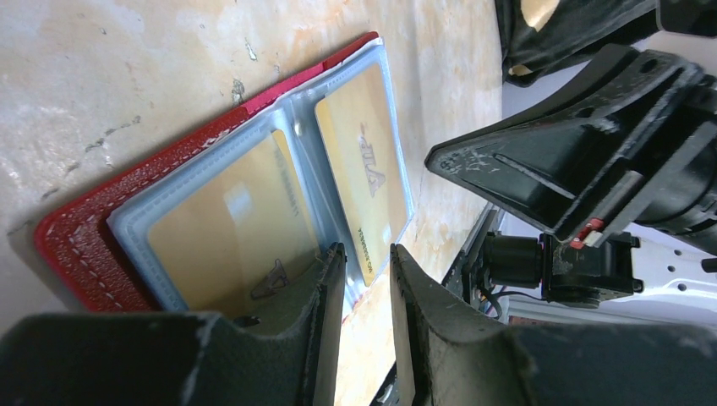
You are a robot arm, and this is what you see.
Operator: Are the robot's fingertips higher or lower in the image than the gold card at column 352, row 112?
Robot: Lower
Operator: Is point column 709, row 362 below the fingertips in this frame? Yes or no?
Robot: Yes
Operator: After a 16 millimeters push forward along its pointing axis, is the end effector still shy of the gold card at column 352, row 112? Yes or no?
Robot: Yes
